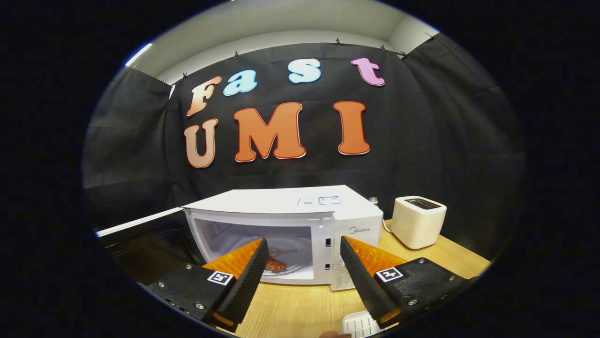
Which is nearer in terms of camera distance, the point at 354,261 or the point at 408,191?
the point at 354,261

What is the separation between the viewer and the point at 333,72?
65.0 centimetres

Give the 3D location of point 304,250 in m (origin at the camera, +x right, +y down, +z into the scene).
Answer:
(0.010, 0.265, 0.392)

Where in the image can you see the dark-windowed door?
[140,239]

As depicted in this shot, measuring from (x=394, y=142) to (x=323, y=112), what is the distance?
399 mm

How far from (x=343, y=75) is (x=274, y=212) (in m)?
0.842

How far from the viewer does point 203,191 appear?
72.8 centimetres

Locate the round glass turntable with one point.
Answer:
(289, 256)

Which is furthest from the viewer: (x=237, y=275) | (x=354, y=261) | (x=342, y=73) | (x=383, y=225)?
(x=342, y=73)

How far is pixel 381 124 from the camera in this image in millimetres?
646

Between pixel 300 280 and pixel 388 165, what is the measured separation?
2.177 feet

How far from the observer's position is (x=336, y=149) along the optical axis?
0.671m

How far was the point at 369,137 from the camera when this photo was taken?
65.6 cm

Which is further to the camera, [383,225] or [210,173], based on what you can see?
[210,173]

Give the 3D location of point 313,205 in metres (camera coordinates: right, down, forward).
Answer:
(0.023, 0.070, 0.270)

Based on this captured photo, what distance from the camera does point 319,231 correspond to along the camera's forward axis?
23.6cm

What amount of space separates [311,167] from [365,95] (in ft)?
1.730

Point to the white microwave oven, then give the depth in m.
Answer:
(300,225), 0.239 m

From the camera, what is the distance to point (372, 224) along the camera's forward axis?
19.8 centimetres

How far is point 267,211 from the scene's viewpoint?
0.246m

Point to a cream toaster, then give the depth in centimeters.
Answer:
(417, 220), 32.3 centimeters
